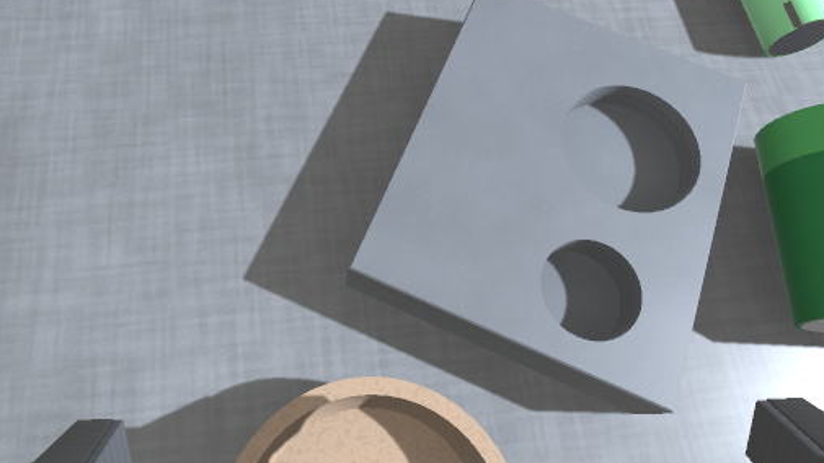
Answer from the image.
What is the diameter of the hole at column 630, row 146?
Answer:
~1.6 inches
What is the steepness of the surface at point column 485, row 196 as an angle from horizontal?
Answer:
~0°
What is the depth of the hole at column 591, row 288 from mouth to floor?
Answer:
~0.4 inches
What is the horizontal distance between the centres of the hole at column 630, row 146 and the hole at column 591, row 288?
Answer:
~1.8 inches
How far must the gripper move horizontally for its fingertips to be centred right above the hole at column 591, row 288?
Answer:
~2.4 inches
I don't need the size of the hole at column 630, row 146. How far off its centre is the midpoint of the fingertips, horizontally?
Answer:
~4.0 inches
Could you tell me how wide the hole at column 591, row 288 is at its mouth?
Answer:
~1.1 inches
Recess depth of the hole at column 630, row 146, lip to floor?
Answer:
~0.4 inches
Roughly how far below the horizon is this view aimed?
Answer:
~70°
